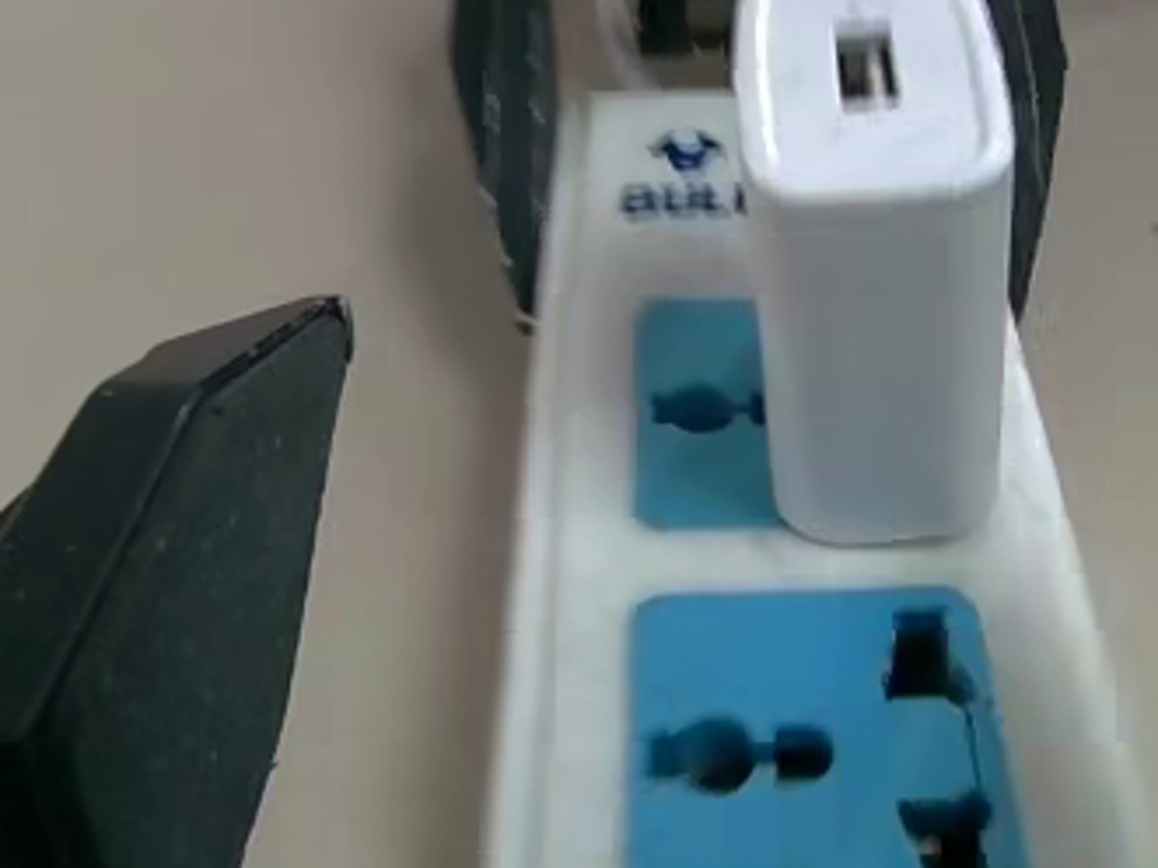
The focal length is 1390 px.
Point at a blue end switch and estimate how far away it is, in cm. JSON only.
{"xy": [820, 771], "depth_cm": 12.1}
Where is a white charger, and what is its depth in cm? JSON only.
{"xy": [865, 71], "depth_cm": 12.3}
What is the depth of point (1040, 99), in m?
0.181
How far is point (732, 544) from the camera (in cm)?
13.7
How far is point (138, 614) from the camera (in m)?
0.067
